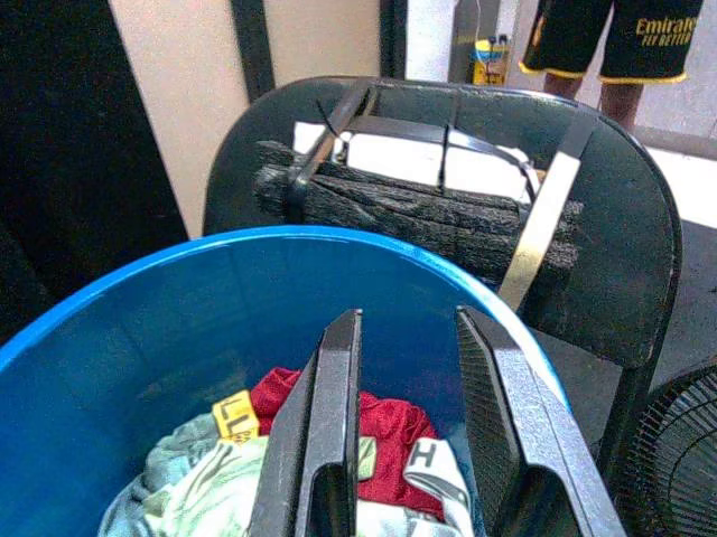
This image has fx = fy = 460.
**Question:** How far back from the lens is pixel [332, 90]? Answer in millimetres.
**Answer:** 383 millimetres.

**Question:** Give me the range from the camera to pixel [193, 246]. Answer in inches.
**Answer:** 12.6 inches.

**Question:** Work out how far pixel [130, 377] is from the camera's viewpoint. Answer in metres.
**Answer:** 0.322 metres.

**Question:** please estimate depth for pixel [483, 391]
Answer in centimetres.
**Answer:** 8.3 centimetres.

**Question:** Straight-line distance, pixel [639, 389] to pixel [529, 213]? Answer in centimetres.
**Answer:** 17.7 centimetres.

